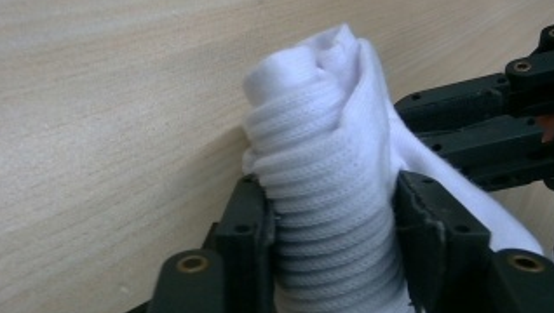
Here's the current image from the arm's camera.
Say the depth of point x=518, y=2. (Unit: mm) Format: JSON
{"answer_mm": 312}

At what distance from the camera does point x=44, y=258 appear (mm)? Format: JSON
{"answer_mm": 86}

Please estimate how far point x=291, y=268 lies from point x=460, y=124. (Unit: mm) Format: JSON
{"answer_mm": 81}

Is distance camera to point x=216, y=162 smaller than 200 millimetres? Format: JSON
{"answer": true}

